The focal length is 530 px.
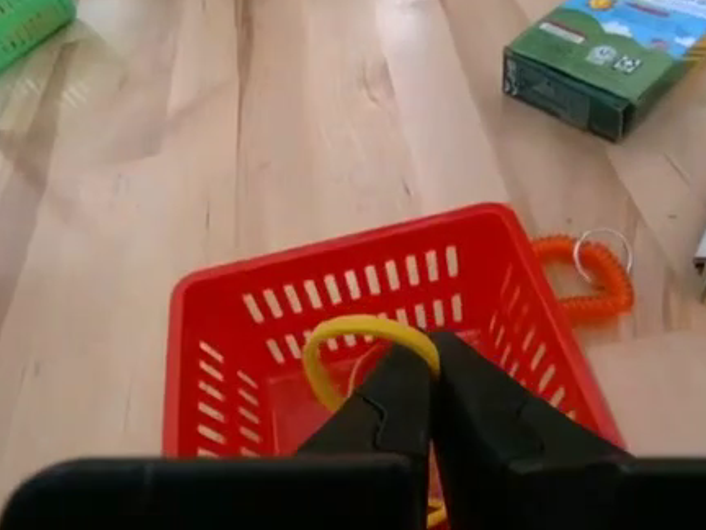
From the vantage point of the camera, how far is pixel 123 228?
27.9 cm

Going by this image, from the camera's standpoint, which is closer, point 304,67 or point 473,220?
point 473,220

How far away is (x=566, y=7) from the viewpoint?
0.278 meters

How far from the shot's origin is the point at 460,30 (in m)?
0.329

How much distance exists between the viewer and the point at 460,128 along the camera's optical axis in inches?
10.91

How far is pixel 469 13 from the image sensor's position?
0.338 m

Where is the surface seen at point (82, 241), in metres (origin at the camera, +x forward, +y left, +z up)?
(0.279, 0.139, 0.012)

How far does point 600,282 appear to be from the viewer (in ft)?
0.679

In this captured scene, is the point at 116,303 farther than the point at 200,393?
Yes

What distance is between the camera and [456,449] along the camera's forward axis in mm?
78

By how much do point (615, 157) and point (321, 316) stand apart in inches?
6.44

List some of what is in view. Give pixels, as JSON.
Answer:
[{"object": "thin yellow rubber band", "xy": [363, 341]}, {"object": "small red mesh tray", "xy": [345, 300]}]

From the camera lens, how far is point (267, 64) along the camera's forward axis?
1.125ft

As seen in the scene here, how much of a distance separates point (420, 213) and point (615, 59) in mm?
120

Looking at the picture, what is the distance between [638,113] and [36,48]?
42.0 cm

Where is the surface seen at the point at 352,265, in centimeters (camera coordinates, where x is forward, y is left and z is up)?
(17.6, 0.0, 0.0)

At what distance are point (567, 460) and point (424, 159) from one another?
0.225 meters

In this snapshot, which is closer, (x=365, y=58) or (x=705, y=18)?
(x=705, y=18)
